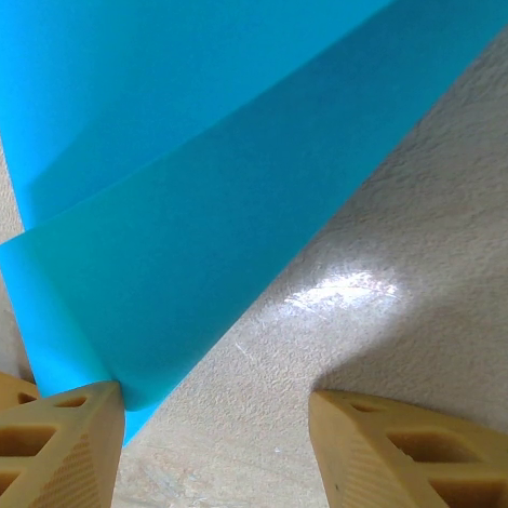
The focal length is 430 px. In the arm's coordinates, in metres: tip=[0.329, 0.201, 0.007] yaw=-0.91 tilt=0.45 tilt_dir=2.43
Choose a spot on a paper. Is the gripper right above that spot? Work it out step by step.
Paper: pixel (203, 205)
Spot straight below the gripper: (235, 380)
Offset right in the image ≈ -0.003 m
Offset up in the image ≈ 0.047 m
Image right, in the arm's axes = (cos(yaw), sin(yaw)) = (cos(-0.91), sin(-0.91)) = (0.614, -0.790)
Image up, in the arm's axes = (-sin(yaw), cos(yaw)) = (0.790, 0.614)
Move = offset right * image right + offset up * image up = -0.003 * (0.614, -0.790) + 0.047 * (0.790, 0.614) = (0.035, 0.031) m
Target = tip + move = (0.329, 0.201) + (0.035, 0.031) = (0.364, 0.232) m
Length of the move = sqrt(0.035^2 + 0.031^2) = 0.047 m
Lined up (within 0.02 m)? 0.047 >= 0.02, so no
